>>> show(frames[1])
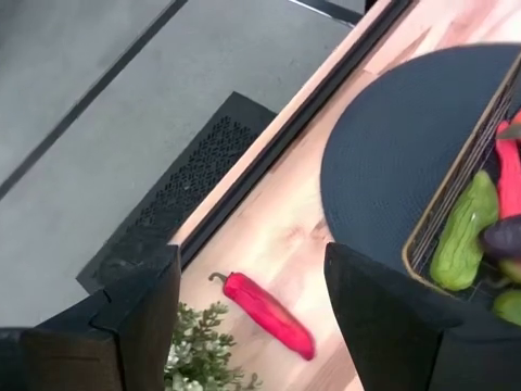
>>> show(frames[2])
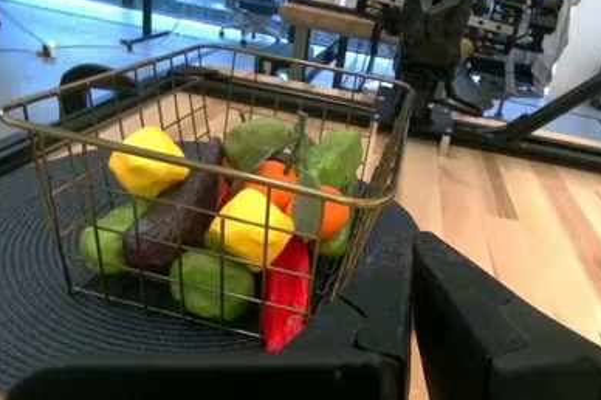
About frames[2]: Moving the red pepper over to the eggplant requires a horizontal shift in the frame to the left.
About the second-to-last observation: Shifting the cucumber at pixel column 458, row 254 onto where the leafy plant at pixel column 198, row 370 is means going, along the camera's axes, 0.254 m left, 0.082 m down and 0.066 m back.
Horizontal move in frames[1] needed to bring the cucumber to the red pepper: left.
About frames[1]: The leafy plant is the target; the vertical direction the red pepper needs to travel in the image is down.
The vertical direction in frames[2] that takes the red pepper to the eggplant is up.
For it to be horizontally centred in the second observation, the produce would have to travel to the right.
